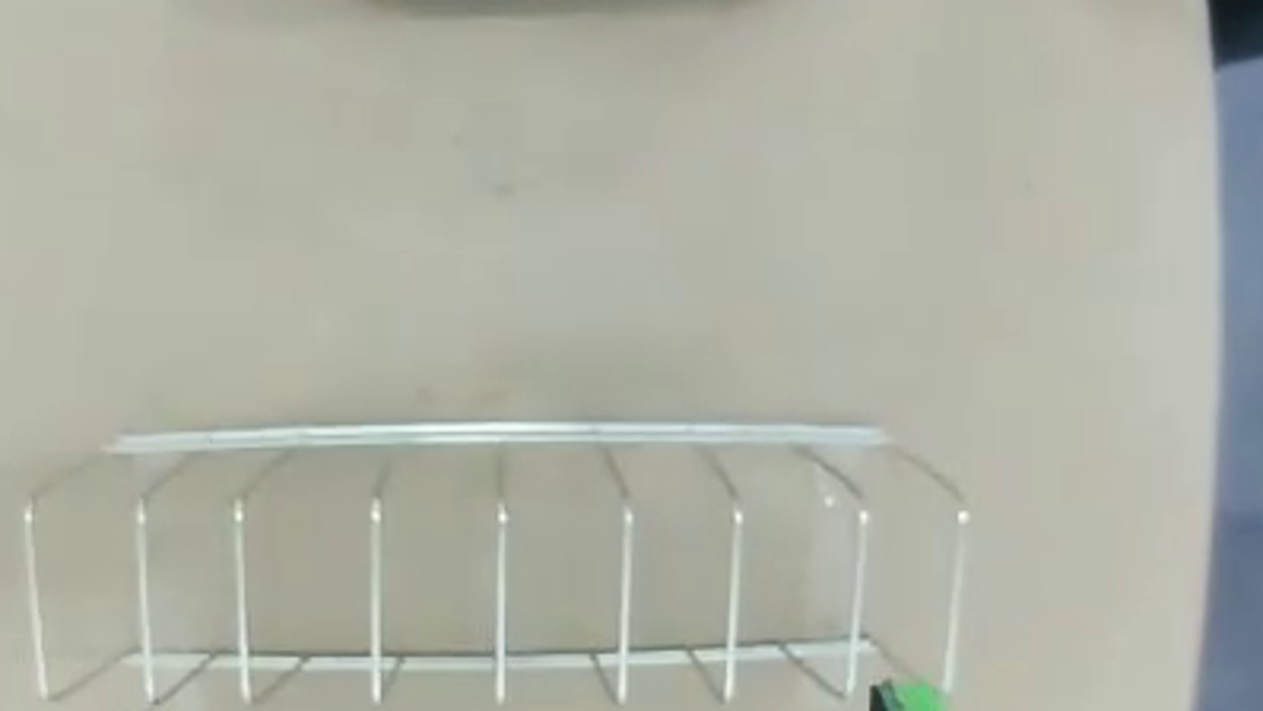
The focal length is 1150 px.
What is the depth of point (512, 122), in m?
0.43
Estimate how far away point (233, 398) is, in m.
0.43
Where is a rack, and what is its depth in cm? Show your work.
Pixel: (379, 553)
Opposite edges: (495, 423), (495, 703)
Size in pixels = 703 − 423 = 280 px
Physical size ≈ 10.9 cm
Depth = focal length × physical size ÷ size in pixels = 1150 × 10.9 ÷ 280 = 44.8 cm
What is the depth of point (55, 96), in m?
0.42
